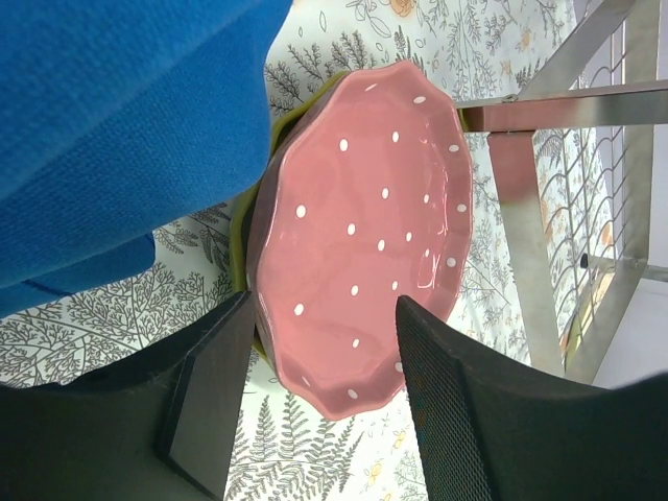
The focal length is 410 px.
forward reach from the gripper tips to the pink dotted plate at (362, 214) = 8.0 centimeters
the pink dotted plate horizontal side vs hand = right
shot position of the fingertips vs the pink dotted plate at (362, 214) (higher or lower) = lower
